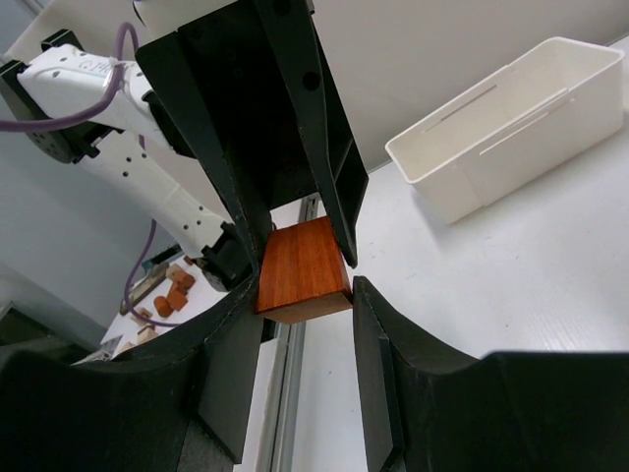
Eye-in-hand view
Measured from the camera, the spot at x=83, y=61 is 37 centimeters away.
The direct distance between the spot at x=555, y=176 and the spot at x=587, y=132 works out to 6 centimeters.
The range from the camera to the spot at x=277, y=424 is 47 centimeters.
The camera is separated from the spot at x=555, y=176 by 47 centimeters.
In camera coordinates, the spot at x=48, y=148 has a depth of 44 centimeters.
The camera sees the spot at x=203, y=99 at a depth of 17 centimeters.
